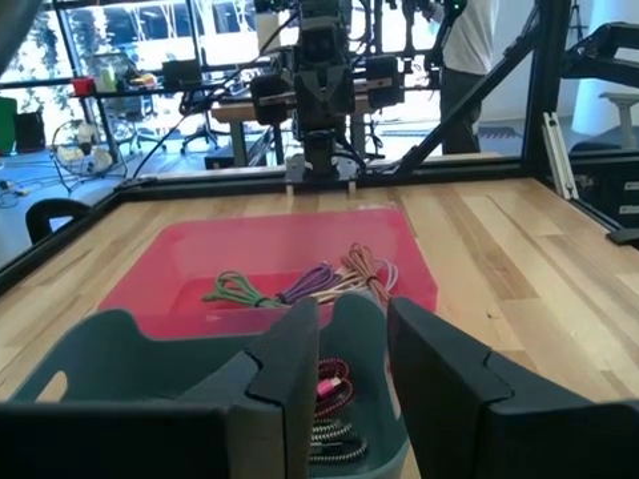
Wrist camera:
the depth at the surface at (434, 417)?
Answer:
Roughly 7.5 cm
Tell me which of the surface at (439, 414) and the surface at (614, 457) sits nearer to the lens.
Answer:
The surface at (614, 457)
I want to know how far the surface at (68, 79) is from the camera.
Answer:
Roughly 436.7 cm
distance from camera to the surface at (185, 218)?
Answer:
Roughly 69.5 cm
